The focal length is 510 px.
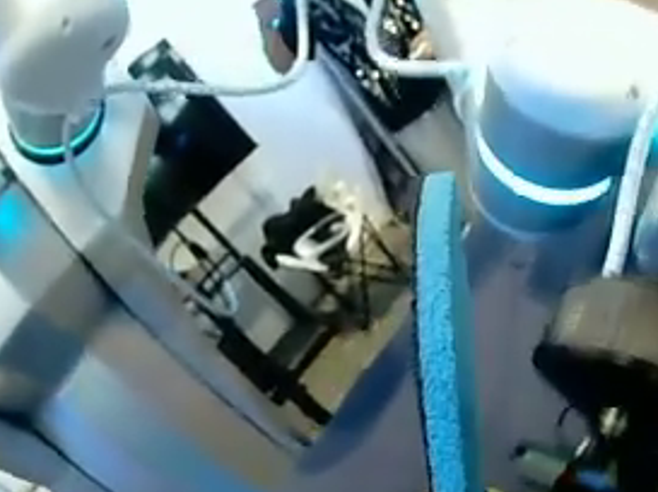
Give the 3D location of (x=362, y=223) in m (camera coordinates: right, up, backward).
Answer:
(0.152, 0.104, -2.308)

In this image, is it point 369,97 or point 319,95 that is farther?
point 319,95

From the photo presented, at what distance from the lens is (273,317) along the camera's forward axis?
287.5 cm

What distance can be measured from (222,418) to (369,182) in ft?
8.582

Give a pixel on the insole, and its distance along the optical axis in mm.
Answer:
(442,365), 80 mm

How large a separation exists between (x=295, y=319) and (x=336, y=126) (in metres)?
1.209

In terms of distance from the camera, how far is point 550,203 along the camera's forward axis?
0.950 feet

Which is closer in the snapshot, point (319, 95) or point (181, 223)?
point (181, 223)

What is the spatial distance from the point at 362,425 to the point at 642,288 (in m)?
0.325

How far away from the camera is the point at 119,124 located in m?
0.594

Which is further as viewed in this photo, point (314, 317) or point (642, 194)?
point (314, 317)

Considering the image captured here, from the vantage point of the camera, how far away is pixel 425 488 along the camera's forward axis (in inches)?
11.90

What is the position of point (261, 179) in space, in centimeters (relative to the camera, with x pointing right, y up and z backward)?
(-41.0, 39.2, -299.1)

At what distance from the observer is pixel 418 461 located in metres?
0.329

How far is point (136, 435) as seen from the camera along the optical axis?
2.101 ft

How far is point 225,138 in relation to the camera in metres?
2.587

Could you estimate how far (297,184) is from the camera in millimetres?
3080

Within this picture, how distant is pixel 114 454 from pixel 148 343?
0.544 feet
